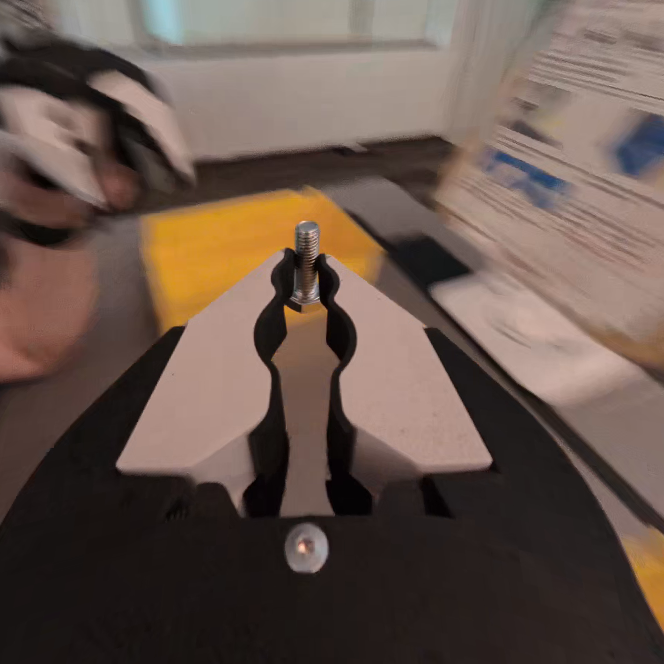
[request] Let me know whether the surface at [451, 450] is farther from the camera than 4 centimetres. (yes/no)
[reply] Yes
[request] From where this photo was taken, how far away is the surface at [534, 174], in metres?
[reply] 0.423
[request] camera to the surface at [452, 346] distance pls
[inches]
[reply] 3.6
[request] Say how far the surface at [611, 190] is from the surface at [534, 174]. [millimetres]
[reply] 83
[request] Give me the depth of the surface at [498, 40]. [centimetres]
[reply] 267.5
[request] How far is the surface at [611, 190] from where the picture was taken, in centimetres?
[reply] 36.3
